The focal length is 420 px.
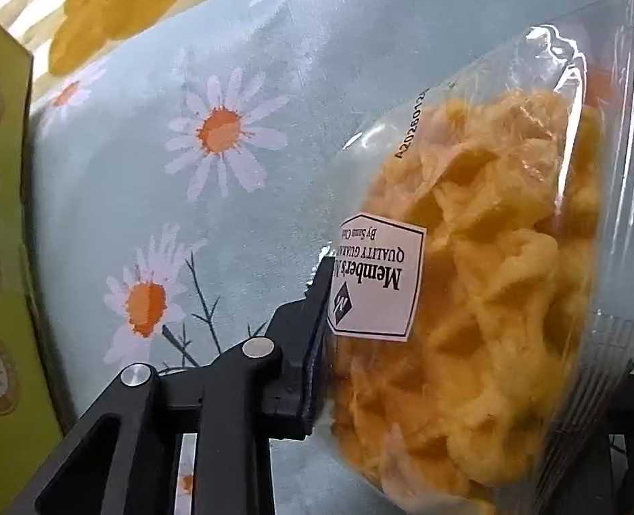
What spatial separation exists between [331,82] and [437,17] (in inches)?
2.10

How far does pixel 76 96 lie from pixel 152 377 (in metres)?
0.193

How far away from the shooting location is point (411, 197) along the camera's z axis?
7.7 centimetres

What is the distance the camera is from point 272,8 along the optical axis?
0.169 meters

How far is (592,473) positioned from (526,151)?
6.0 cm

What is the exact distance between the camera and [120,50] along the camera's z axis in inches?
7.94

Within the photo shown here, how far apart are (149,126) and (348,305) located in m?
0.134

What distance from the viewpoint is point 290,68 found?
0.154 metres

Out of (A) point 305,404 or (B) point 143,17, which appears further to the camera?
(B) point 143,17

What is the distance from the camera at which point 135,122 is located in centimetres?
17.3

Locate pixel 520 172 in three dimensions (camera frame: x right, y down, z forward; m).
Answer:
(0.035, -0.014, 0.064)

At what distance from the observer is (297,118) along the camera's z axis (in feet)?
0.480

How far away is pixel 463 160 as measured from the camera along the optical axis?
0.071m

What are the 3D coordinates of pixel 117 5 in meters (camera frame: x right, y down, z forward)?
(-0.307, -0.328, 0.462)

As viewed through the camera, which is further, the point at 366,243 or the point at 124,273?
the point at 124,273

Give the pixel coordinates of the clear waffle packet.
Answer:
[499,294]

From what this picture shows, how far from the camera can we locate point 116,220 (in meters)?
0.156

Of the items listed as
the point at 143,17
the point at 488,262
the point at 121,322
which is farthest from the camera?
the point at 143,17
